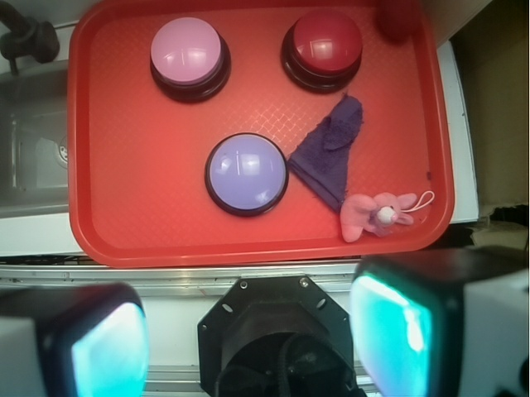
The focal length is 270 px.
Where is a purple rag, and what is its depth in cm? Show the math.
Location: (319, 160)
Edges: (300, 144), (349, 155)
Span in pixels = √((349 − 300)² + (155 − 144)²) = 50 px
Real span ≈ 5.2 cm
Depth = focal length × real span ÷ span in pixels = 270 × 5.2 ÷ 50 = 28.1 cm
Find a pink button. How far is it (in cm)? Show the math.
Location: (186, 45)
Edges: (151, 51), (220, 51)
Span in pixels = 220 − 151 = 69 px
Real span ≈ 7.1 cm
Depth = focal length × real span ÷ span in pixels = 270 × 7.1 ÷ 69 = 27.8 cm
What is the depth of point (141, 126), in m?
0.299
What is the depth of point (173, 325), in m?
0.288
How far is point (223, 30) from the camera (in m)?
0.302
